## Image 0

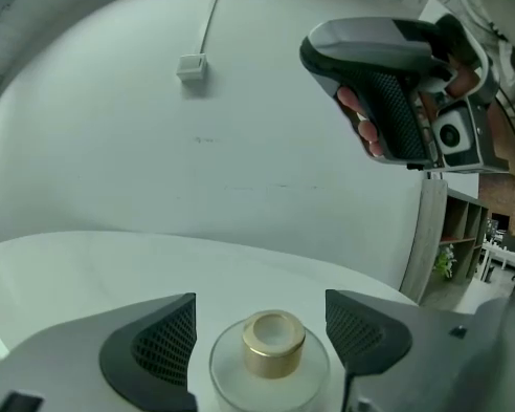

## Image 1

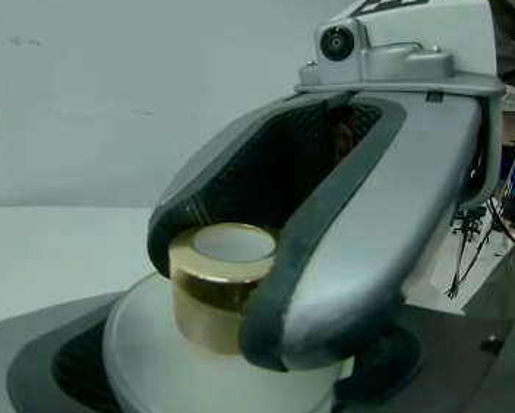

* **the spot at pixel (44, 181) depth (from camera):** 30cm
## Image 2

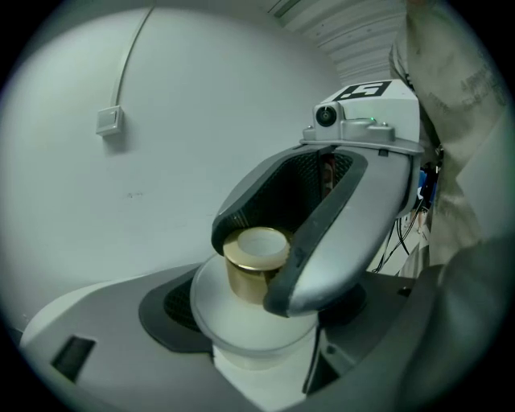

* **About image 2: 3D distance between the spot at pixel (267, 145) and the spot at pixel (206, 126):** 30cm
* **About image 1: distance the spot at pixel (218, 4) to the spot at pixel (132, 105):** 36cm
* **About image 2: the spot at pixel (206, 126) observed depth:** 40cm
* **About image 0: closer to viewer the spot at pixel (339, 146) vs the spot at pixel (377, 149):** the spot at pixel (377, 149)
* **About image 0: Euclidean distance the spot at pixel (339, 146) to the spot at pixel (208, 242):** 54cm
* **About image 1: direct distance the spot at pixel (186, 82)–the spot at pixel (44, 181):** 37cm
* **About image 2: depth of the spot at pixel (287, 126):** 62cm
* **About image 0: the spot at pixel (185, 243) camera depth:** 45cm
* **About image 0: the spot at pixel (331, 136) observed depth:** 50cm
